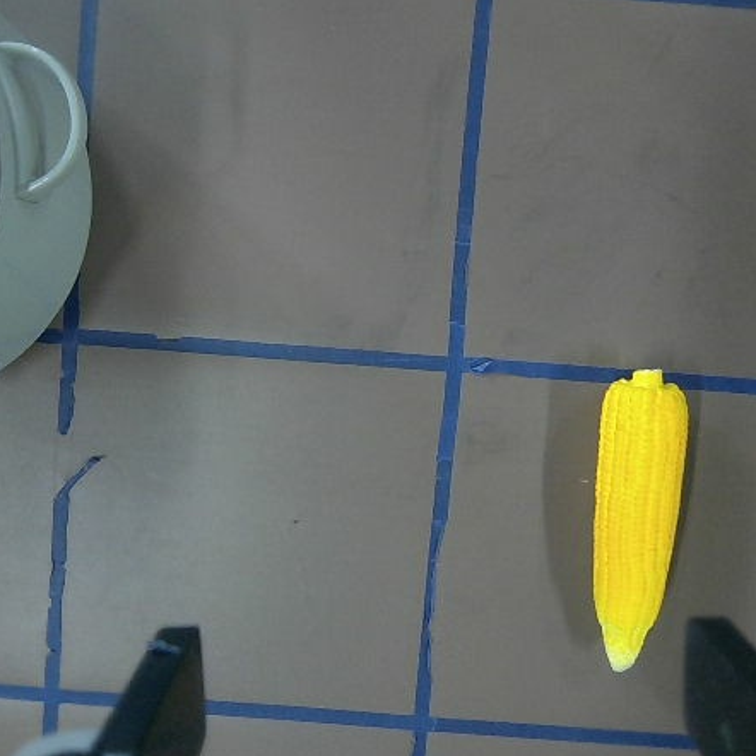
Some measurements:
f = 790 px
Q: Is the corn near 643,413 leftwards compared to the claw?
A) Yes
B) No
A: B)
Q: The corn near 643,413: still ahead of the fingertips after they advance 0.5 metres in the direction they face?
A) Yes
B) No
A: B)
